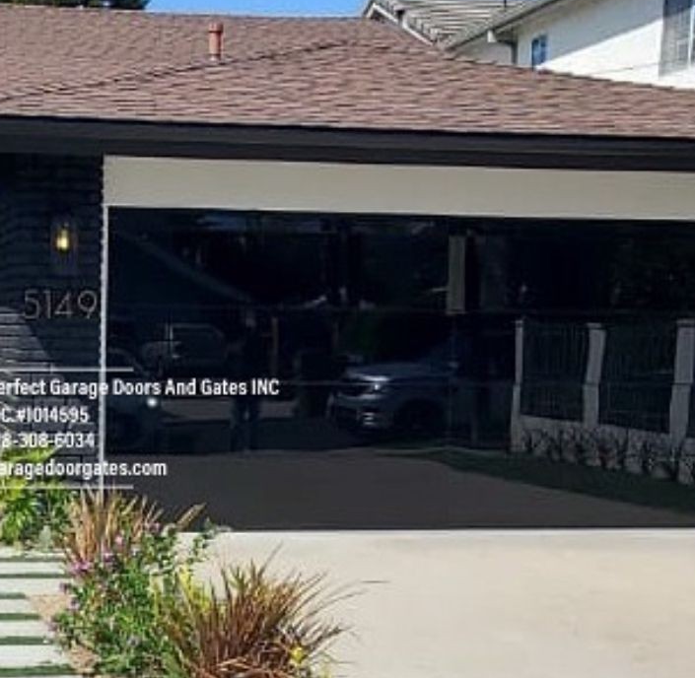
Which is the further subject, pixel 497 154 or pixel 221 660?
pixel 497 154

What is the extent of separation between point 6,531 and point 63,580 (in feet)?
4.09

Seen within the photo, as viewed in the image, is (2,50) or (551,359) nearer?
(551,359)

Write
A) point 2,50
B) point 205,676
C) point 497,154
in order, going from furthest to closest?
1. point 2,50
2. point 497,154
3. point 205,676

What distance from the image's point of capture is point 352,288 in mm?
10069

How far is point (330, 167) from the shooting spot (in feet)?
32.1

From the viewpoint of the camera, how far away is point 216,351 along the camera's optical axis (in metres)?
9.89

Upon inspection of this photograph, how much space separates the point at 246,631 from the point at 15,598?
8.43 ft

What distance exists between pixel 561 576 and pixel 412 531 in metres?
1.89

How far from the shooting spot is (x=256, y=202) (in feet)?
31.8

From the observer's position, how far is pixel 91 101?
30.4 ft

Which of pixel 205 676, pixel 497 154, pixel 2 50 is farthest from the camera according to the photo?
pixel 2 50

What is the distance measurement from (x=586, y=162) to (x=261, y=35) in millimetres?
7753

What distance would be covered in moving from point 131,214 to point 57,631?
3.98 meters

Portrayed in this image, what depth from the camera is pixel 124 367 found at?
31.9 feet

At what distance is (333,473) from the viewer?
10.3 metres

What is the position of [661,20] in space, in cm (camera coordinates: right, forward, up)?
(371, 1509, 376)

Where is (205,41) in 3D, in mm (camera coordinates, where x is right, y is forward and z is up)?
(-1681, 15277, 3521)

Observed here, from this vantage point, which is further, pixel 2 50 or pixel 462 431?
pixel 2 50

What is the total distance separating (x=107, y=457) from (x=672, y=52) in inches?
340

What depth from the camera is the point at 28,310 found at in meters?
9.50

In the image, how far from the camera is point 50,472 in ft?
30.7

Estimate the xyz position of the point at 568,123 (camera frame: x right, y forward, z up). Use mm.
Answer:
(1672, 9690, 1631)
